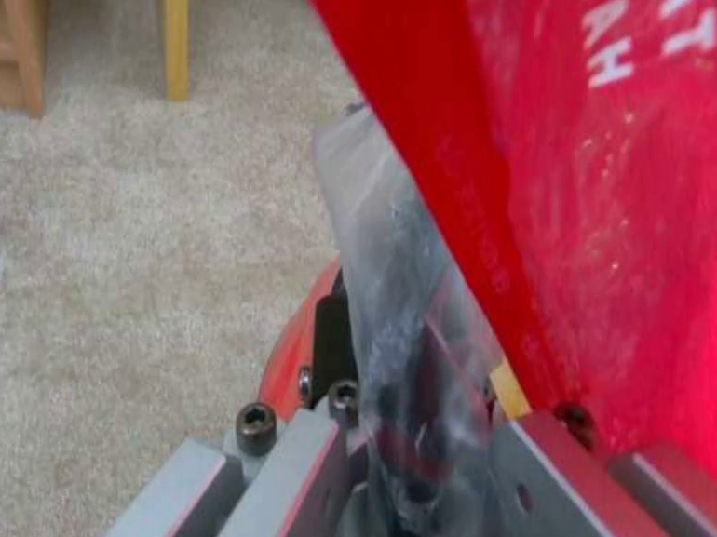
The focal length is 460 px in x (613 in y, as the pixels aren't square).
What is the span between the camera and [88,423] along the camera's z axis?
0.386 meters

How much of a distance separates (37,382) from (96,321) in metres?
0.065

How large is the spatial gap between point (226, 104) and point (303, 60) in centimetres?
17.3

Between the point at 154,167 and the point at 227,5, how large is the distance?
344 mm

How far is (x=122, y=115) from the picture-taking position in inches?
22.99

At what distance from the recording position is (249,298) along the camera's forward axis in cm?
50.2

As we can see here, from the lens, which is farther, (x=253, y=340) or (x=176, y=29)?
(x=176, y=29)

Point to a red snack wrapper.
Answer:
(619, 186)

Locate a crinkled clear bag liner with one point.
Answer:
[400, 324]

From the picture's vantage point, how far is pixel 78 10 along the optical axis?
666 millimetres

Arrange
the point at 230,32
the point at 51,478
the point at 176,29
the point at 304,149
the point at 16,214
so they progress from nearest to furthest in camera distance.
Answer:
the point at 51,478, the point at 16,214, the point at 176,29, the point at 304,149, the point at 230,32

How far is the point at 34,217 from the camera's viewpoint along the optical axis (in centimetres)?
47.1

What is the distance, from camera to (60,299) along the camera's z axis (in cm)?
43.5

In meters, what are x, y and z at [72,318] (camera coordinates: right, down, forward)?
(-0.279, 0.037, 0.428)

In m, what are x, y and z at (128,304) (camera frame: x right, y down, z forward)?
(-0.235, 0.028, 0.454)

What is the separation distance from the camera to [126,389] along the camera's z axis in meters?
0.410

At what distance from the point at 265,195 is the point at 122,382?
0.253 metres

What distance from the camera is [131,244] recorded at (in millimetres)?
491

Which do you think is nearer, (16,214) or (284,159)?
(16,214)
